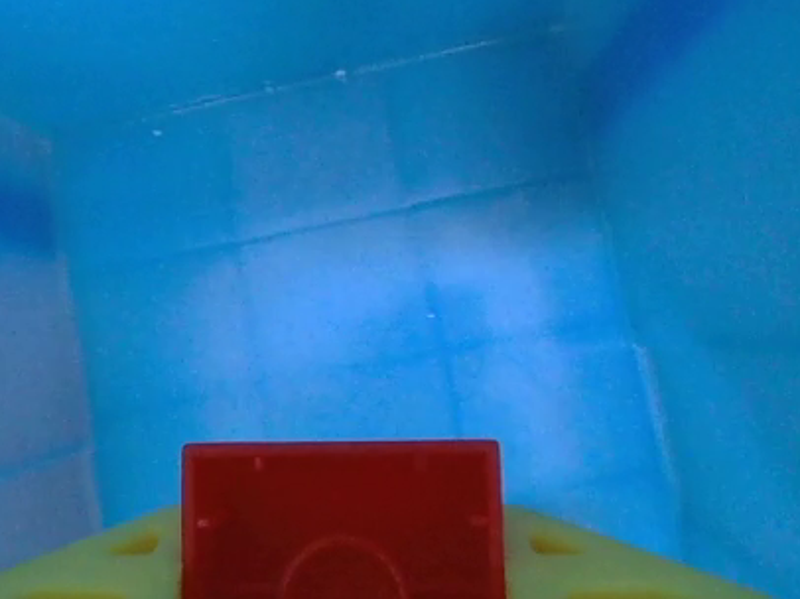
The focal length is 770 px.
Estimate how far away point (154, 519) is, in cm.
8.5
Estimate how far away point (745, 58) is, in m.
0.098
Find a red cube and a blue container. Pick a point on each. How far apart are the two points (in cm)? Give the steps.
Red cube: pixel (345, 576), depth ≈ 7.1 cm
Blue container: pixel (148, 115), depth ≈ 18.1 cm
Offset in the image plane ≈ 7.7 cm
Depth offset = 18.1 − 7.1 = 11.0 cm
Straight-line distance = √(offset in the image plane² + depth offset²) = √(7.7² + 11.0²) = 13.4 cm
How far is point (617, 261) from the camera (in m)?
0.166
